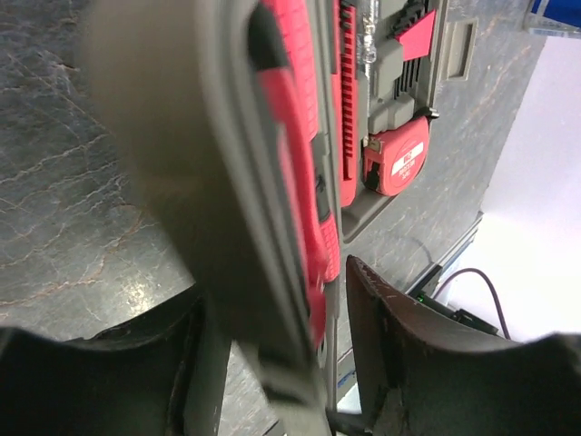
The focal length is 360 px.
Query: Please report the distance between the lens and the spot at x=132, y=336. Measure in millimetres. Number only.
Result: 68
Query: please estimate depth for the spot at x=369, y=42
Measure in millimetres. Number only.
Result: 182
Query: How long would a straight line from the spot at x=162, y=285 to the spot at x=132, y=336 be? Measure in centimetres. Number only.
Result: 11.8
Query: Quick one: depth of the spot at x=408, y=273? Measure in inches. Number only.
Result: 20.4
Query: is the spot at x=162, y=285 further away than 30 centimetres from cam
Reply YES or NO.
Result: NO
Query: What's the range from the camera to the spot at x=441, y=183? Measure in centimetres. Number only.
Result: 45.2
